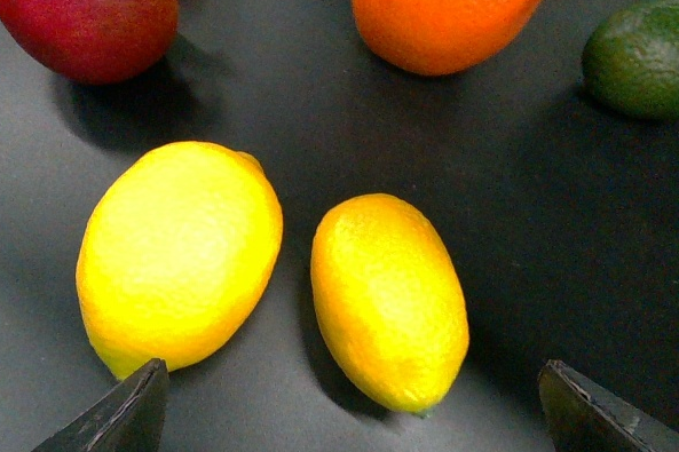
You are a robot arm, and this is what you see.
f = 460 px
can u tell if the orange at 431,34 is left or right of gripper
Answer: It's right for the orange at 431,34.
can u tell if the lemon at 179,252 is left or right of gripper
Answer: It's left for the lemon at 179,252.
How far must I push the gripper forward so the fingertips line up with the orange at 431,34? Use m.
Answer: Close to 0.161 m.
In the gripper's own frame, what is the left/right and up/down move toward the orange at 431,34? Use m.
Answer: Shift 0.046 m right and 0.061 m up.
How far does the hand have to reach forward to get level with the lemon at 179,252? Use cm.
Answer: Around 4.5 cm to go.
